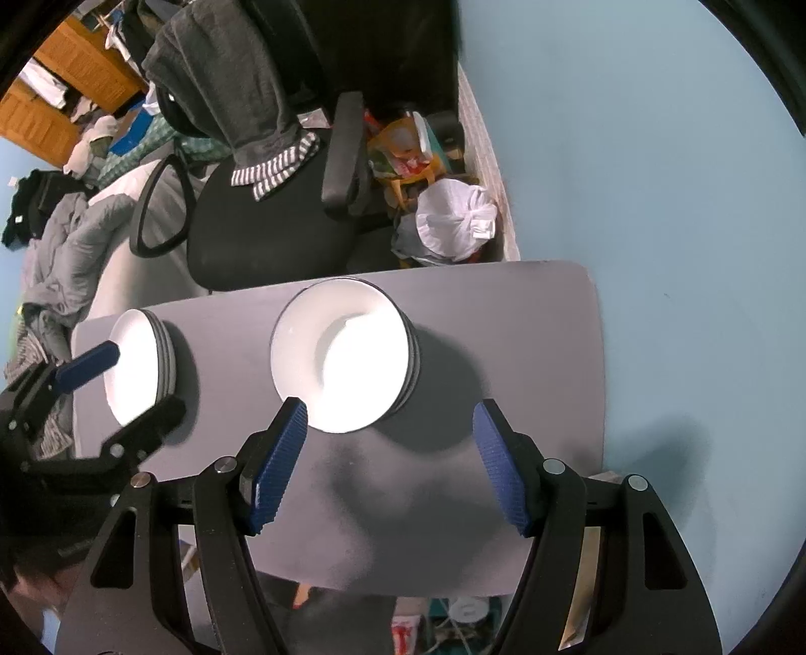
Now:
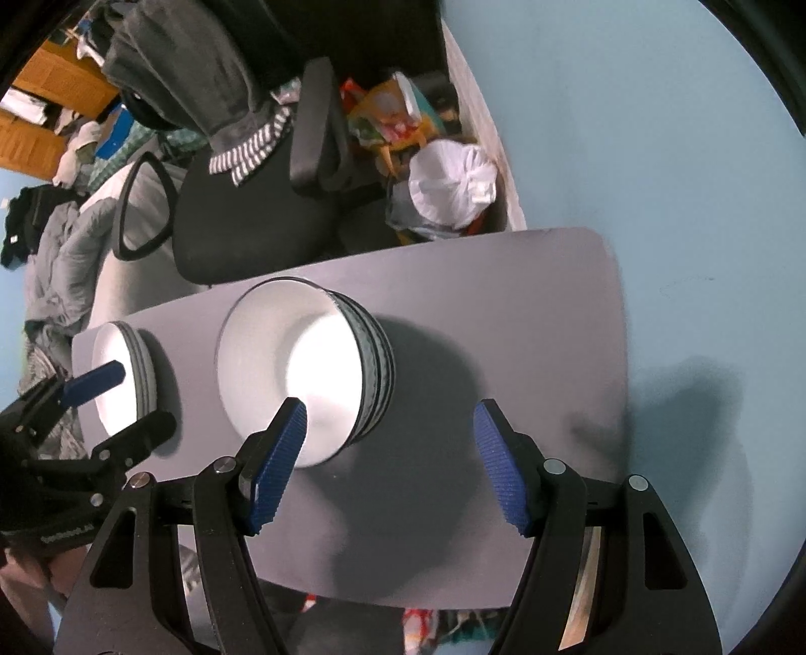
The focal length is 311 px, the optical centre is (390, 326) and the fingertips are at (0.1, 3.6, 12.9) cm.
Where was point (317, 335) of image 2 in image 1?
[355, 335]
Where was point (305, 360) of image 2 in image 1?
[340, 357]
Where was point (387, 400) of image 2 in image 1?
[404, 401]
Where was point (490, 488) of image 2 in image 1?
[490, 490]
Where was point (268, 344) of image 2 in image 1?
[311, 339]
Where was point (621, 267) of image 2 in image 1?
[602, 299]
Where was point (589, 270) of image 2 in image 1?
[576, 296]
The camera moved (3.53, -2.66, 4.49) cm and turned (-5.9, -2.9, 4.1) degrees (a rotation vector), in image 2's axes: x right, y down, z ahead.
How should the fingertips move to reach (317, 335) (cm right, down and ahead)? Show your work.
In image 1: (355, 335)
Lens distortion: small
Corrected for the turn = (355, 335) rotated by (5.9, 2.9, -4.1) degrees = (370, 305)
Parallax in x = 370 − 317 = 53 px
Pixels from centre = 370 − 390 = -20 px
Depth = (focal length × move right − pixels from centre × move ahead) / parallax = (311 × 3.53 − (-20) × 4.49) / 53 = (1097.83 − (-89.8)) / 53 = 1187.63 / 53 = 22.4 cm
Right of the camera = (x − centre x) × depth / focal length = (317 − 390) × 22.4 / 311 = -5.3 cm
Down from the camera = (y − centre y) × depth / focal length = (335 − 326) × 22.4 / 311 = 0.6 cm
From the fingertips = (right, down, depth) − fingertips = (-5.3, 0.6, 22.4) − (0.1, 3.6, 12.9) = (-5.4, -3.0, 9.5) cm
Would the fingertips close on that exact spot? no
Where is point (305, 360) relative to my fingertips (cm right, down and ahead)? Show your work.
In image 1: (340, 357)
Lens distortion: small
Corrected for the turn = (340, 357) rotated by (5.9, 2.9, -4.1) degrees = (357, 328)
Parallax in x = 357 − 305 = 52 px
Pixels from centre = 357 − 390 = -33 px
Depth = (focal length × move right − pixels from centre × move ahead) / parallax = (311 × 3.53 − (-33) × 4.49) / 52 = (1097.83 − (-148.17)) / 52 = 1246 / 52 = 24.0 cm
Right of the camera ≈ -6.7 cm
Down from the camera ≈ 2.7 cm
From the fingertips = (right, down, depth) − fingertips = (-6.7, 2.7, 24.0) − (0.1, 3.6, 12.9) = (-6.8, -0.9, 11.1) cm
Would the fingertips close on that exact spot? no
